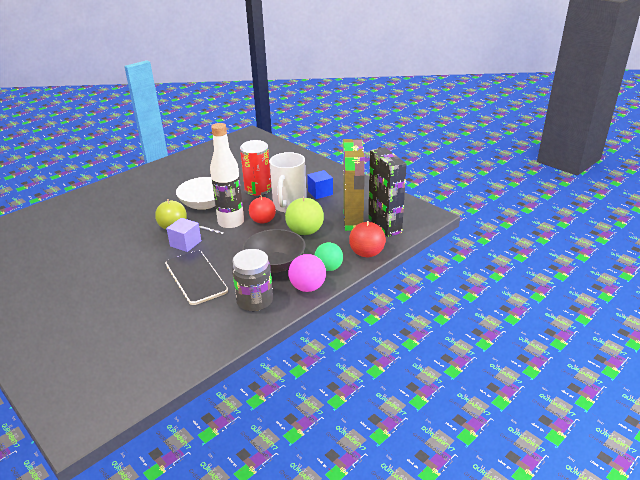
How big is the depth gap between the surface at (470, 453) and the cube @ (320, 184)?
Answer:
Estimated 37 centimetres.
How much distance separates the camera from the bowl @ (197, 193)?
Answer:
It's about 141 centimetres away.
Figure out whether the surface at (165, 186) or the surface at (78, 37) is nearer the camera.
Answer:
The surface at (165, 186) is closer to the camera.
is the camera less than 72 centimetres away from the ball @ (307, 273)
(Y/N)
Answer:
N.
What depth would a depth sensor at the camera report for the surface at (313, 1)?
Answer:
Roughly 433 centimetres from the viewpoint.
